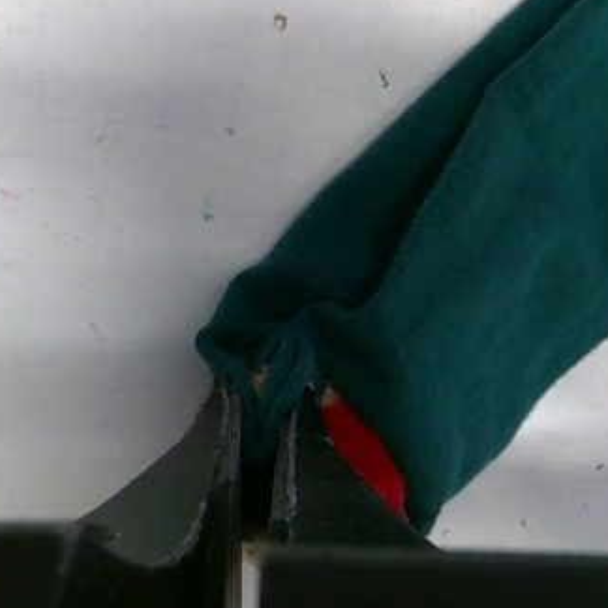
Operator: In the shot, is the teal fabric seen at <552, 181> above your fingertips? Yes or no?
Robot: Yes.
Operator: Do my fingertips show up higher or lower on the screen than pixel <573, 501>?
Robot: Higher.
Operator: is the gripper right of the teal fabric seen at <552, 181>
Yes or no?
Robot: No.
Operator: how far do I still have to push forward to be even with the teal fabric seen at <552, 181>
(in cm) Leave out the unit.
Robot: 5.5
